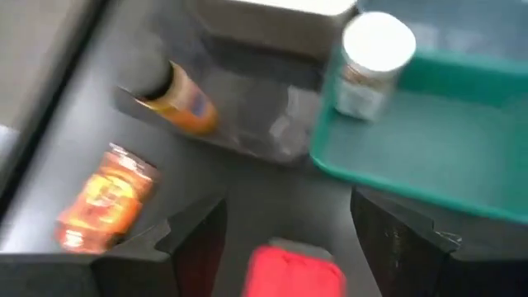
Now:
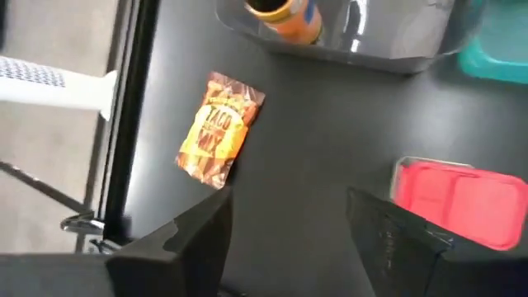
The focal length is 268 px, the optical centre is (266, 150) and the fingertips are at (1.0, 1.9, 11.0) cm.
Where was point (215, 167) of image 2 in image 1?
[97, 241]
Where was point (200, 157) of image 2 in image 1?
[83, 228]
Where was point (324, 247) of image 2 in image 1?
out of view
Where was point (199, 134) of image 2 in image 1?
[85, 203]
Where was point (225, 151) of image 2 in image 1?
[111, 224]
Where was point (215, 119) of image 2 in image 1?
[106, 190]
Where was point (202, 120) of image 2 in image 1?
[91, 189]
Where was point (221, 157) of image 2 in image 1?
[105, 231]
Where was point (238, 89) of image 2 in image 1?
[133, 163]
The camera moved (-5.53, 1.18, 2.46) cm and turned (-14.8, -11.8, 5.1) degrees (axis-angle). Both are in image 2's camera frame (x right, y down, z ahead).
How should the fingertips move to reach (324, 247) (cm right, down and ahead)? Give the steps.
In image 1: out of view, so can't triangulate
Estimated depth ≈ 28.6 cm
Right of the camera = (x − centre x) × depth ÷ focal length = (324 − 266) × 28.6 ÷ 268 = 6.2 cm
Down from the camera = (y − centre y) × depth ÷ focal length = (247 − 150) × 28.6 ÷ 268 = 10.4 cm
From the fingertips = (right, down, depth) − fingertips = (6.2, 10.4, 28.6) − (1.0, 1.9, 11.0) = (5.2, 8.5, 17.6) cm
Between the fingers? no
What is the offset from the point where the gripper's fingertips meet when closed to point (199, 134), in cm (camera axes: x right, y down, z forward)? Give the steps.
In image 1: (85, 203)
Lens distortion: small
Corrected for the turn = (85, 203) rotated by (14.8, 11.8, -5.1) degrees = (161, 143)
Disparity in x = 161 − 199 = -38 px
Pixels from centre = 161 − 266 = -105 px
Depth = (focal length × move right − pixels from centre × move ahead) ÷ disparity = (268 × (-5.53) − (-105) × 2.46) ÷ (-38) = (-1482.04 − (-258.3)) ÷ (-38) = -1223.74 ÷ (-38) = 32.2 cm
Right of the camera = (x − centre x) × depth ÷ focal length = (199 − 266) × 32.2 ÷ 268 = -8.1 cm
Down from the camera = (y − centre y) × depth ÷ focal length = (134 − 150) × 32.2 ÷ 268 = -1.9 cm
From the fingertips = (right, down, depth) − fingertips = (-8.1, -1.9, 32.2) − (1.0, 1.9, 11.0) = (-9.1, -3.8, 21.2) cm
Between the fingers? no
